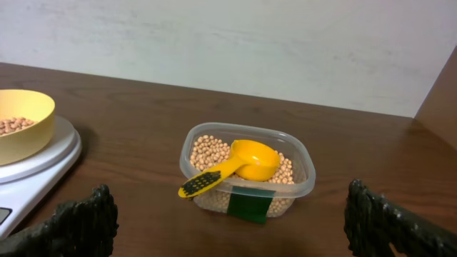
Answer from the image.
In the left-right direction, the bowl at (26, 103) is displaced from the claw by 0.273 m left.
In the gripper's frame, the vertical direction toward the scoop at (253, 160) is down.
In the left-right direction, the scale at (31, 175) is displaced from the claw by 0.231 m left.
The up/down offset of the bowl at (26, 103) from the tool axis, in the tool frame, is 0.029 m down.
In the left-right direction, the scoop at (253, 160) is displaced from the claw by 0.031 m right.
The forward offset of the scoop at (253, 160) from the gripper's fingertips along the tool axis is 0.168 m.
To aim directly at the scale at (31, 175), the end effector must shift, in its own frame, down.
